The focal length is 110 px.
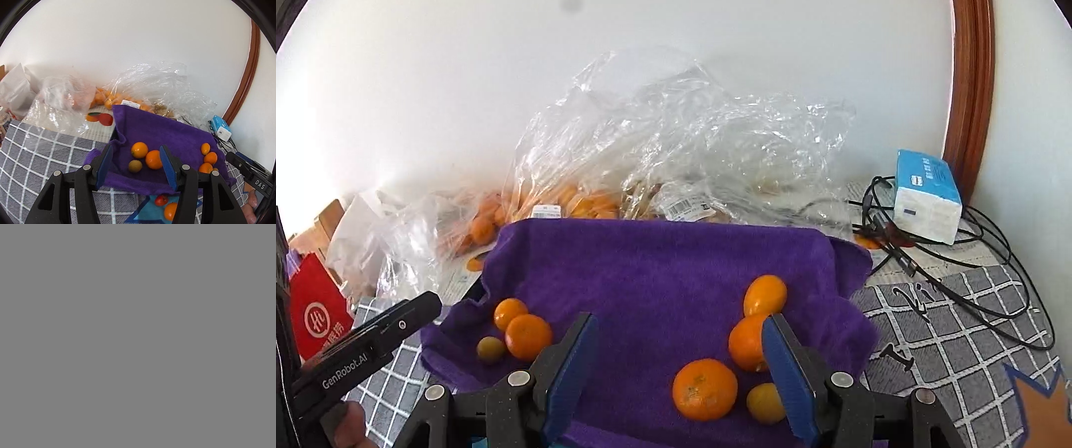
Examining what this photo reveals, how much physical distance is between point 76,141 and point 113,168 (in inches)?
3.88

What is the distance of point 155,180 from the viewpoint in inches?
6.96

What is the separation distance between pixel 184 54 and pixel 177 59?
3.9 cm

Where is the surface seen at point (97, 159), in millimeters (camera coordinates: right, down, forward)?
(-35, 35, 85)

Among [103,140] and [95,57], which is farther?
[95,57]

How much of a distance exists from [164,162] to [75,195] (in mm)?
83

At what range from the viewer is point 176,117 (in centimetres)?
33.3

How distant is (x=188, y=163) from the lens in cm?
23.0

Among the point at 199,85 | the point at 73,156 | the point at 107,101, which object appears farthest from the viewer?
the point at 199,85

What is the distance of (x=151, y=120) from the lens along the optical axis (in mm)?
299

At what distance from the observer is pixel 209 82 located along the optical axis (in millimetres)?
395

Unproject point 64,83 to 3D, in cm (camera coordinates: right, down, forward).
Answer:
(-19.2, -9.8, 22.6)

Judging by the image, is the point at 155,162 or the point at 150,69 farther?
the point at 150,69

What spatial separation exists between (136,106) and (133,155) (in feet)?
0.519

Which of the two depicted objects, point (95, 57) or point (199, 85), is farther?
point (199, 85)

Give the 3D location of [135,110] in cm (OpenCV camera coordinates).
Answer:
(-0.4, -2.6, 29.4)

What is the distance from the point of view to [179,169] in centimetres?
7.1

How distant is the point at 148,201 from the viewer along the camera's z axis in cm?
14.3

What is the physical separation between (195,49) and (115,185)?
1.640 feet

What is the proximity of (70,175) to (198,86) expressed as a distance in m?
0.512

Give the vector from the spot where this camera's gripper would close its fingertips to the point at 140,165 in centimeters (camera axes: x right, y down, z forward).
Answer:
(0.8, 4.8, 4.9)

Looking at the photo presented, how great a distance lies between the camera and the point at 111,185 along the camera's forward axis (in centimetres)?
14.4

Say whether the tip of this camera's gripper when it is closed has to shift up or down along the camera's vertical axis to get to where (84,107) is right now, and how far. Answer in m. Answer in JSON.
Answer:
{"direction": "up", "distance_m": 0.063}

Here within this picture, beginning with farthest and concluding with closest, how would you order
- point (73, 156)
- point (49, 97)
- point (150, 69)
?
1. point (150, 69)
2. point (49, 97)
3. point (73, 156)

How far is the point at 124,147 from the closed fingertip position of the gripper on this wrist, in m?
0.095

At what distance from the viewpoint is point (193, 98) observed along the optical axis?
0.356m

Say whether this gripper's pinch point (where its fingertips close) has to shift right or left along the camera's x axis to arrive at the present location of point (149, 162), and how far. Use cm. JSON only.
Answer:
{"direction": "right", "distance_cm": 2.4}
